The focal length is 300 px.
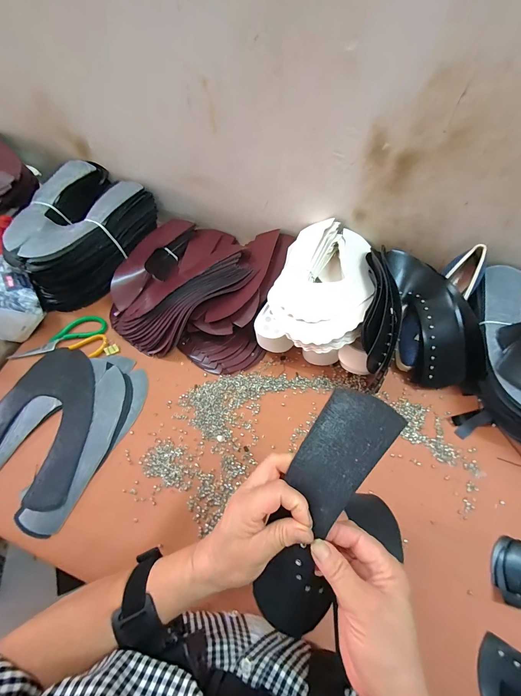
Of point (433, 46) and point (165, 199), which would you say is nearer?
point (433, 46)

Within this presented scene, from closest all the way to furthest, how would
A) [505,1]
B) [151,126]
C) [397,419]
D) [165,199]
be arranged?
[397,419] < [505,1] < [151,126] < [165,199]

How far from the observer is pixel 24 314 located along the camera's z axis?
562mm

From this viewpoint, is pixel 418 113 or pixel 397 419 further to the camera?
pixel 418 113

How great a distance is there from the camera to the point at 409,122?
423 millimetres

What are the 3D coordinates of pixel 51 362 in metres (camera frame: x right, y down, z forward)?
(-0.403, 0.028, 0.579)

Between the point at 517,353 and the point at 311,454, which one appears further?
the point at 517,353

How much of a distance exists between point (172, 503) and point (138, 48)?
0.702m

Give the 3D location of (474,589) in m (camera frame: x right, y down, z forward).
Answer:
(0.289, 0.326, 0.406)

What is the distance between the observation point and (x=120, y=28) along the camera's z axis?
17.50 inches

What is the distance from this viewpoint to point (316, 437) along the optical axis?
27.6cm

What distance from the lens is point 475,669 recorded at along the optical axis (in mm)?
372

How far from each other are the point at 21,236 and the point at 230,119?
44.3 cm

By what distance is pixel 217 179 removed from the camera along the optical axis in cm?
61.1

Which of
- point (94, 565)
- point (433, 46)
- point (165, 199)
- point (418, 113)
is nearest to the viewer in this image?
point (433, 46)

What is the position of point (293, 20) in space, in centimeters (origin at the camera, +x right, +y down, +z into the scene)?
(4.1, -40.8, 37.4)

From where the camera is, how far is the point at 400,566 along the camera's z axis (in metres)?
0.234

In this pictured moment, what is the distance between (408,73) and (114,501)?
2.411ft

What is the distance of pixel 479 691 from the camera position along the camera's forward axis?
362 millimetres

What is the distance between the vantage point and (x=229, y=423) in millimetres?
529

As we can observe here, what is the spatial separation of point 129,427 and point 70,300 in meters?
0.302

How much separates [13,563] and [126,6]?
1504 mm

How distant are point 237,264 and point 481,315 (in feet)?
1.468
